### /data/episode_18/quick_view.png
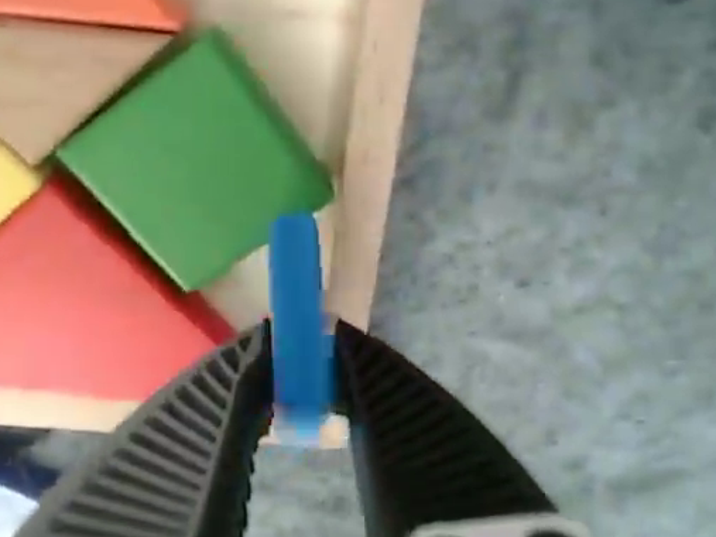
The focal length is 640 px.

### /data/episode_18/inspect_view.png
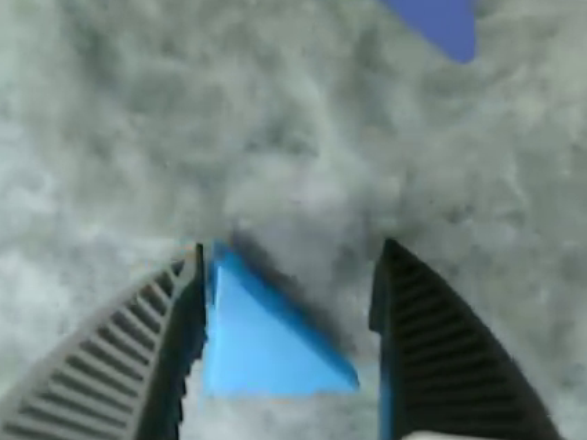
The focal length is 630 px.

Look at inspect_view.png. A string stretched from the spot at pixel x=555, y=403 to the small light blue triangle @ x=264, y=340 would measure 0.070 metres.
